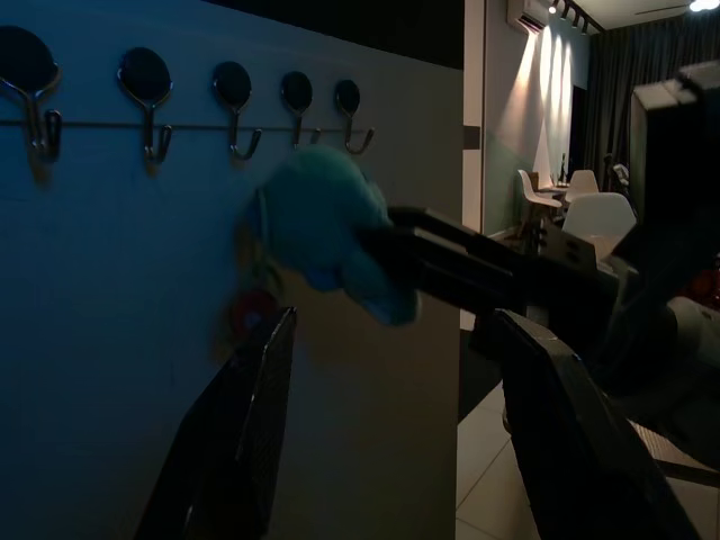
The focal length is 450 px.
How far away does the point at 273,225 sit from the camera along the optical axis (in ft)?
0.701

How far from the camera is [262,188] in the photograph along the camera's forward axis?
219 millimetres

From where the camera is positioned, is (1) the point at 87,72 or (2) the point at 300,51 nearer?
(1) the point at 87,72

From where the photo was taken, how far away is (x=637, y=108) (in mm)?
153

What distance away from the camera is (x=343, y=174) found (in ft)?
0.658

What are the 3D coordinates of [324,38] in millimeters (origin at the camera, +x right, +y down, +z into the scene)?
(-21, -139, 267)

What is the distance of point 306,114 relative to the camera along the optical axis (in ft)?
0.848

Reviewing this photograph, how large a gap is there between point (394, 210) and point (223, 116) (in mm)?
94

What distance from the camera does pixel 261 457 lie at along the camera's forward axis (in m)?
0.077

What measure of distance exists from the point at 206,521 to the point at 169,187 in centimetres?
16.6

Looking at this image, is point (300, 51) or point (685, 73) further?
point (300, 51)

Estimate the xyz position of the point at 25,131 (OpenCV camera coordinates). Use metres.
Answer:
(-0.117, -0.049, 0.156)

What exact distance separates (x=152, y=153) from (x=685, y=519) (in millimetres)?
205

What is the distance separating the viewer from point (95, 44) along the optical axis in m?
0.168

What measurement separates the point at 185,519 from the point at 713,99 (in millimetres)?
180

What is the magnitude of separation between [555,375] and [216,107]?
0.637 ft

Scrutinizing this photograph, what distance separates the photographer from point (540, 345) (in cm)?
8.5

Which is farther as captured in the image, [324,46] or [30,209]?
[324,46]

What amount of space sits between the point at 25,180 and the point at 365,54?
0.217m

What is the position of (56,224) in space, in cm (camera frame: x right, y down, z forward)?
(-11.6, -1.8, 17.1)

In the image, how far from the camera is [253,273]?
239 mm
